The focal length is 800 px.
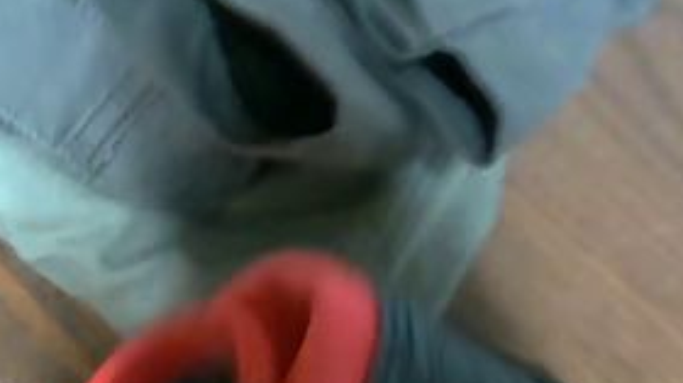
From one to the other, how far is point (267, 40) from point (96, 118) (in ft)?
0.189

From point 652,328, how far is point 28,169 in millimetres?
219

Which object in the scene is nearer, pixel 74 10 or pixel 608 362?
pixel 74 10

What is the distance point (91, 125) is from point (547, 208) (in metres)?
0.172

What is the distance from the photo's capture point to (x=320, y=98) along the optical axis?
0.146 metres

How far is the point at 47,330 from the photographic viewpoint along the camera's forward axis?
0.204 m

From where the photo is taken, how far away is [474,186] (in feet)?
0.823

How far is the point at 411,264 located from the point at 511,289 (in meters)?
0.059

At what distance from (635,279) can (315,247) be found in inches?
5.50

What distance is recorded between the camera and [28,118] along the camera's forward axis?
0.184 m

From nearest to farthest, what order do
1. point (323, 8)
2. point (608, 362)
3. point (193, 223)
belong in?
point (323, 8)
point (193, 223)
point (608, 362)

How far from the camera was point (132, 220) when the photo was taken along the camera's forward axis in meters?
0.196

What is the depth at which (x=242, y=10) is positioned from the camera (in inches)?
5.60

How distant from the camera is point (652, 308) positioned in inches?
11.61

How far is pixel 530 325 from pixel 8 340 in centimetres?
16.6

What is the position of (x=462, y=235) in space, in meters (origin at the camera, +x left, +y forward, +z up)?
(-0.035, 0.243, -0.014)

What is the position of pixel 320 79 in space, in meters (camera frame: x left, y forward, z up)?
(0.004, 0.141, 0.019)

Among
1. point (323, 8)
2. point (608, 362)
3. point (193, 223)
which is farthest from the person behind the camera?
point (608, 362)

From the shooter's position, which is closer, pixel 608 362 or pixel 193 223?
pixel 193 223

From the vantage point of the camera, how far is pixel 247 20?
0.145 m

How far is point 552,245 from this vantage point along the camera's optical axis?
0.943 feet

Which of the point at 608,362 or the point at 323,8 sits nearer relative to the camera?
the point at 323,8

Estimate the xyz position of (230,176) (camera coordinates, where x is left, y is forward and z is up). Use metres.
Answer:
(0.029, 0.203, 0.004)
